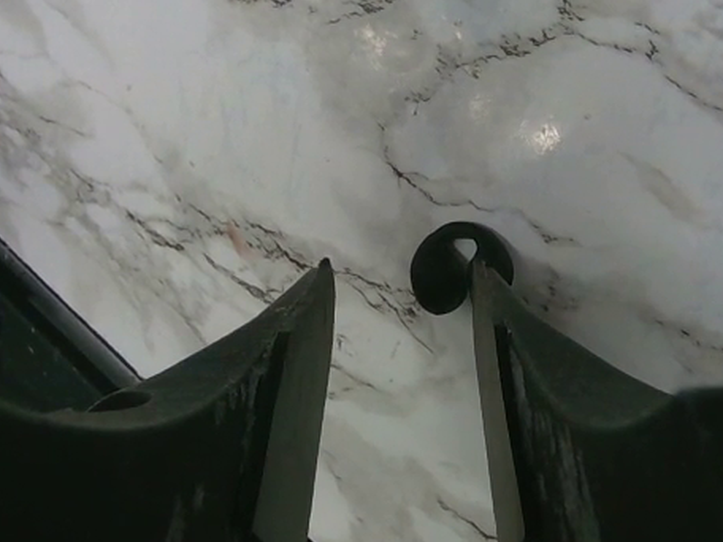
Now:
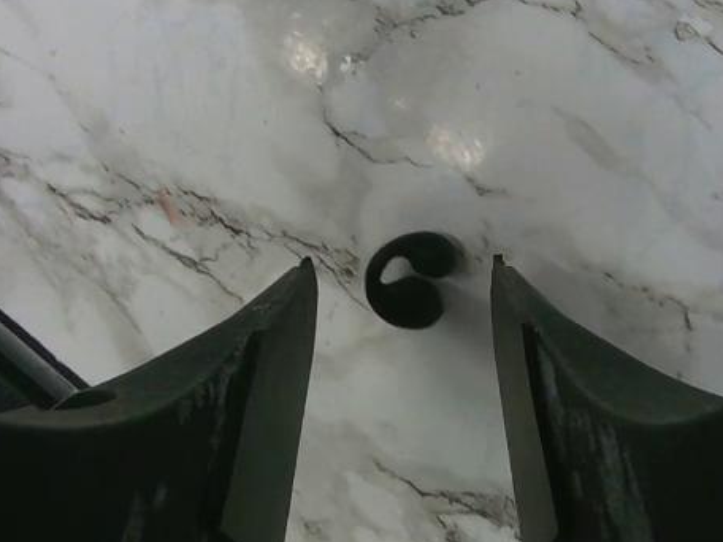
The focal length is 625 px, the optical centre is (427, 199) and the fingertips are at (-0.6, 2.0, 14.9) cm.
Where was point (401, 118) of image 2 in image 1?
[464, 160]
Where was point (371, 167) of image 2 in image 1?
[434, 208]
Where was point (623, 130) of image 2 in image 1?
[703, 181]
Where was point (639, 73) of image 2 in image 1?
[722, 121]
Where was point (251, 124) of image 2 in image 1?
[313, 161]
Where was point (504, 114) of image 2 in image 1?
[572, 160]
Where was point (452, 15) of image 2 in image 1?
[516, 55]
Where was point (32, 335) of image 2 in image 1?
[116, 349]
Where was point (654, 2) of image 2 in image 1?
out of view
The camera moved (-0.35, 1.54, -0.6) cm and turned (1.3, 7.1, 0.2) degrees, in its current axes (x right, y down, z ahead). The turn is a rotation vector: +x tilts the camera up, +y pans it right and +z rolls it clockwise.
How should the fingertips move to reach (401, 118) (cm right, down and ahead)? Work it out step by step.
Same point in image 1: (464, 160)
Lens distortion: small
With the camera's turn undone = (464, 160) rotated by (-1.3, -7.1, -0.2) degrees = (386, 174)
Parallax in y = 174 - 118 = 56 px
Pixels from centre = 174 - 199 = -25 px
Depth = (focal length × move down - pixels from centre × move ahead) / parallax = (625 × 1.54 - (-25) × (-0.6)) / 56 = (962.5 - 15) / 56 = 947.5 / 56 = 16.9 cm
Right of the camera = (x - centre x) × depth / focal length = (401 - 427) × 16.9 / 625 = -0.7 cm
Down from the camera = (y - centre y) × depth / focal length = (118 - 199) × 16.9 / 625 = -2.2 cm
From the fingertips = (right, down, depth) - fingertips = (-0.7, -2.2, 16.9) - (-0.6, 2.0, 14.9) = (-0.1, -4.2, 2.0) cm
Between the fingers? no
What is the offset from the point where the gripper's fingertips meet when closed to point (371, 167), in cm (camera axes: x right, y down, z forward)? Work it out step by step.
Same point in image 1: (434, 208)
Lens distortion: small
With the camera's turn undone = (434, 208) rotated by (-1.3, -7.1, -0.2) degrees = (356, 222)
Parallax in y = 222 - 167 = 55 px
Pixels from centre = 222 - 199 = 23 px
Depth = (focal length × move down - pixels from centre × move ahead) / parallax = (625 × 1.54 - 23 × (-0.6)) / 55 = (962.5 - (-13.8)) / 55 = 976.3 / 55 = 17.8 cm
Right of the camera = (x - centre x) × depth / focal length = (371 - 427) × 17.8 / 625 = -1.6 cm
Down from the camera = (y - centre y) × depth / focal length = (167 - 199) × 17.8 / 625 = -0.9 cm
From the fingertips = (right, down, depth) - fingertips = (-1.6, -0.9, 17.8) - (-0.6, 2.0, 14.9) = (-1.0, -2.9, 2.9) cm
Between the fingers? no
